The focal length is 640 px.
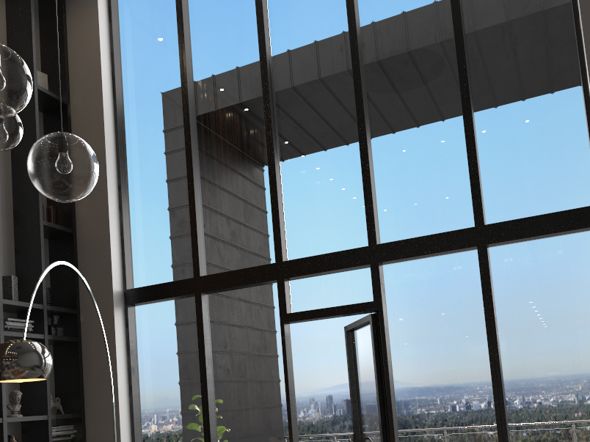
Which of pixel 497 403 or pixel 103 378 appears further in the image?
pixel 103 378

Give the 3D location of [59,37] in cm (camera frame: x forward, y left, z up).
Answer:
(708, 246, 188)

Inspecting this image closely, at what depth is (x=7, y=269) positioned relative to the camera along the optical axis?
600 cm

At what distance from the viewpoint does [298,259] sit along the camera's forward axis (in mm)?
5631

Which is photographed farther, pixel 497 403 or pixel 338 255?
pixel 338 255

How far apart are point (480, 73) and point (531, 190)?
105 cm

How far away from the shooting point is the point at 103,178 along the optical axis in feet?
21.4

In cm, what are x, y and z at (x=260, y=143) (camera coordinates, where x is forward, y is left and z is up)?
(617, 33, 70)

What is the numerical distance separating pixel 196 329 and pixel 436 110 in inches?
113

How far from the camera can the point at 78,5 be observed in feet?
23.3

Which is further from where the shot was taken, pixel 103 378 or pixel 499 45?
pixel 103 378

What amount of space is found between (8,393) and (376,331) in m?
3.39

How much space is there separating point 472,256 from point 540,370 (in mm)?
1018

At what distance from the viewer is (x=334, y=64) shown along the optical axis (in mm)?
6038

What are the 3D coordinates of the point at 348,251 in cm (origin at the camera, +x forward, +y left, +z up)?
(546, -45, -26)

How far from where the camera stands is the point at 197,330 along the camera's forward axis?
5.88 metres

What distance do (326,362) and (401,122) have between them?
61.6ft

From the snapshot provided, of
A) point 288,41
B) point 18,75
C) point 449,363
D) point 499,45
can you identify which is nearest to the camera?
point 18,75

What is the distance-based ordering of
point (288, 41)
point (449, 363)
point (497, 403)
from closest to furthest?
point (497, 403), point (449, 363), point (288, 41)

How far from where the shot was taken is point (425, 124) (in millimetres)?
5565

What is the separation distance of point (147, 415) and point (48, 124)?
3.19 meters

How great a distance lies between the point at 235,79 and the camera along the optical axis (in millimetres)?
6437

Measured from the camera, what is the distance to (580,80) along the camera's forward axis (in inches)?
203
